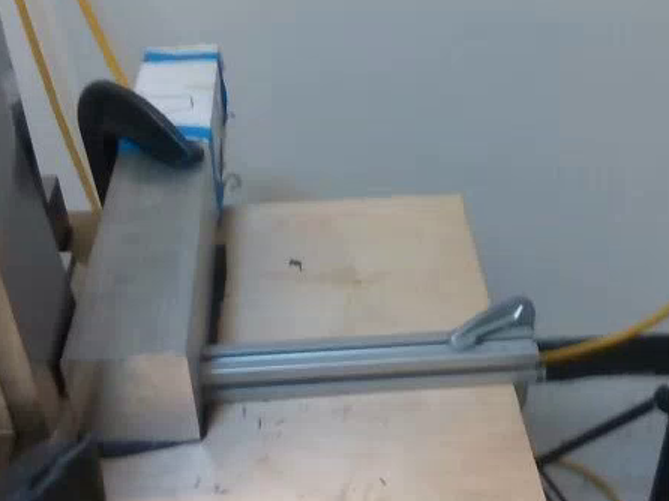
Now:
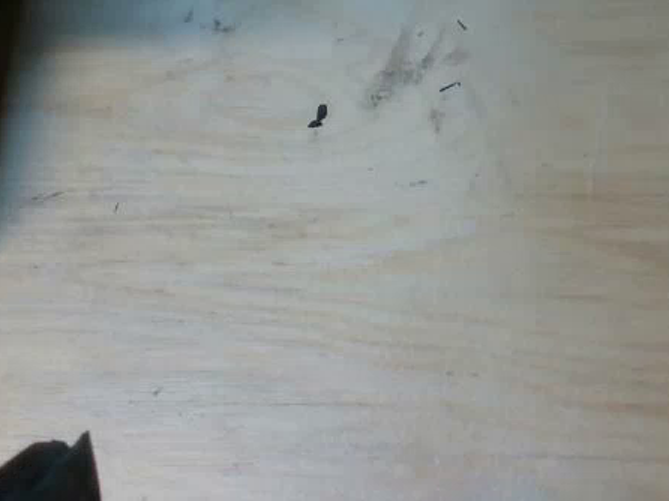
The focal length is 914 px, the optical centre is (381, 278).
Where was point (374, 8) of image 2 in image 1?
[323, 470]
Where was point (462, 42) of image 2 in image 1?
[383, 494]
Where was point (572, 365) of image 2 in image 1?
out of view
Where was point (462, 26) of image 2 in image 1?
[383, 482]
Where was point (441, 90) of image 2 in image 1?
out of view
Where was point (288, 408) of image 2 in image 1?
out of view
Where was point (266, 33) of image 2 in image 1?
[250, 492]
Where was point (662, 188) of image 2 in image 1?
out of view
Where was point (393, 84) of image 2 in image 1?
out of view
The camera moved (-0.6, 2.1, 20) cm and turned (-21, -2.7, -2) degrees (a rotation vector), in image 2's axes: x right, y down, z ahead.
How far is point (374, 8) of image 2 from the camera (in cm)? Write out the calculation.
In image 1: (323, 470)
Lens distortion: small
With the camera's turn undone = (323, 470) rotated by (21, 2.7, 2) degrees = (366, 130)
Parallax in y = 130 - 8 = 122 px
Pixels from centre = 130 - 278 = -148 px
Depth = (focal length * move down - pixels from centre * move ahead) / parallax = (914 * 2.1 - (-148) * 20) / 122 = (1919.4 - (-2960)) / 122 = 4879.4 / 122 = 40.0 cm
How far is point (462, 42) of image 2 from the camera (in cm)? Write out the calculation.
In image 1: (383, 494)
Lens distortion: small
With the camera's turn undone = (383, 494) rotated by (21, 2.7, 2) degrees = (425, 155)
Parallax in y = 155 - 42 = 113 px
Pixels from centre = 155 - 278 = -123 px
Depth = (focal length * move down - pixels from centre * move ahead) / parallax = (914 * 2.1 - (-123) * 20) / 113 = (1919.4 - (-2460)) / 113 = 4379.4 / 113 = 38.8 cm
